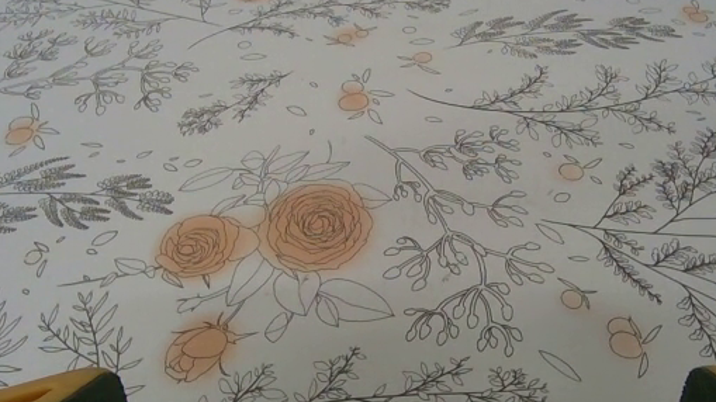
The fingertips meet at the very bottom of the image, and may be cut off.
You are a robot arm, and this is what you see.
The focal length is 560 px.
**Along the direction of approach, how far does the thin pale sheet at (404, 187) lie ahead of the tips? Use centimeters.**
Close to 11.9 centimeters.

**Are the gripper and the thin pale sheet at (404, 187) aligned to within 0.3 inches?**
No

